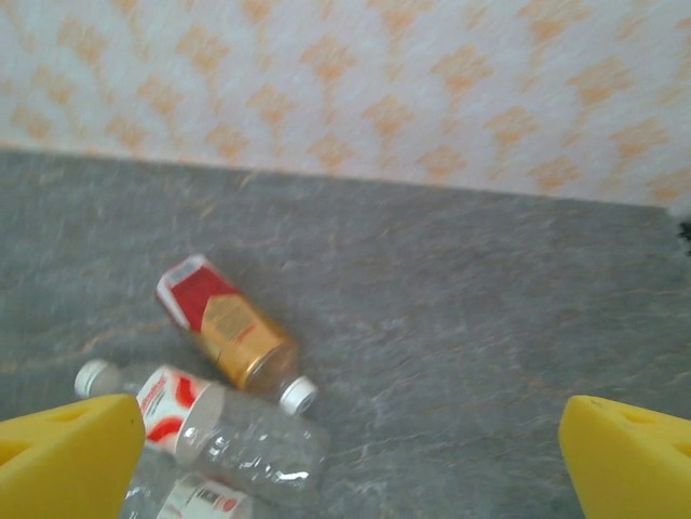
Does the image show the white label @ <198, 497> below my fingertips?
yes
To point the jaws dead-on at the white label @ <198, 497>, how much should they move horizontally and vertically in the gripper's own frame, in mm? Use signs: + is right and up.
(-107, -209)
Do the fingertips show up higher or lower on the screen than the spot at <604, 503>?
higher
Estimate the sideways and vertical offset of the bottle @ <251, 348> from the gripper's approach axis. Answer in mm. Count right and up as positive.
(-84, -155)
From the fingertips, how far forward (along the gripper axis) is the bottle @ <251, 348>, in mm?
219
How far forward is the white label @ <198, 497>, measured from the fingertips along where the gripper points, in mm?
121
